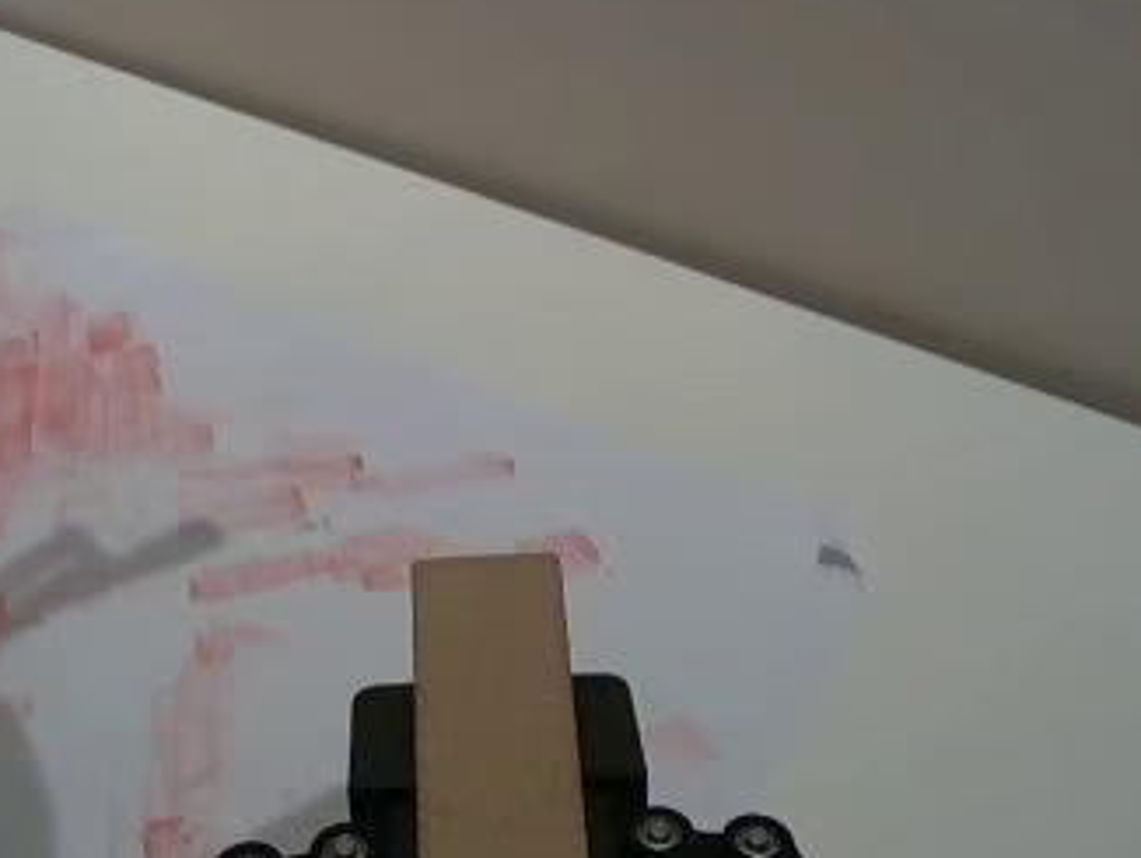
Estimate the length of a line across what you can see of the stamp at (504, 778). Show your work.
Actual size ≈ 1.8 cm
Edges: (414, 783), (582, 775)
Apparent size = sqrt((582 - 414)^2 + (783 - 775)^2) = 168 px
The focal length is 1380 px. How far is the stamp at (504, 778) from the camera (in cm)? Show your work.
Distance = focal length * actual size / apparent size = 1380 * 1.8 / 168 = 14.8 cm
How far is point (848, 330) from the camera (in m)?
0.388
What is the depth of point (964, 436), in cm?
35.8
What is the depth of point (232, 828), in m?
0.284
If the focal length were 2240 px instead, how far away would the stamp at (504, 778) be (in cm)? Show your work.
Distance = focal length * actual size / apparent size = 2240 * 1.8 / 168 = 24.0 cm
